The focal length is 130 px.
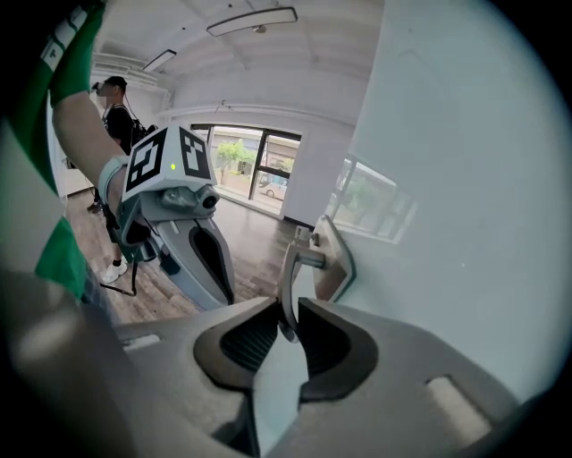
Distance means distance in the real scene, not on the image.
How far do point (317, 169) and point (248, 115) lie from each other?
194.4 cm

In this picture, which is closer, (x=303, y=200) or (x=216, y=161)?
(x=303, y=200)

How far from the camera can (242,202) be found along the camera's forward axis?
123.02 inches

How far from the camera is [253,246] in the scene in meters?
1.836

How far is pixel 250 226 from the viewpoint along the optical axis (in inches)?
91.58

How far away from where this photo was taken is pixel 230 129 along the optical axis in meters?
2.819

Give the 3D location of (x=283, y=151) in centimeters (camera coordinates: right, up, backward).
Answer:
(-8.5, 166.6, -269.0)

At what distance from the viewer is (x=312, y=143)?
223.6 centimetres

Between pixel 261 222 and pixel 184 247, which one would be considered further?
pixel 261 222

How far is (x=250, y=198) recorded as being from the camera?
10.778ft

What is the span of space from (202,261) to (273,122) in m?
3.089

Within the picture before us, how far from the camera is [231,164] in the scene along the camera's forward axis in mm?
3173

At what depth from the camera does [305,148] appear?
91.08 inches

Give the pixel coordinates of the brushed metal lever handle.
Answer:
(288, 269)

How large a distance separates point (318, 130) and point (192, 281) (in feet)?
9.182

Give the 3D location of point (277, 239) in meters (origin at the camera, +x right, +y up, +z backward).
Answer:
(-0.165, -0.172, -2.173)

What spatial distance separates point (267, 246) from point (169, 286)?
4.221 feet
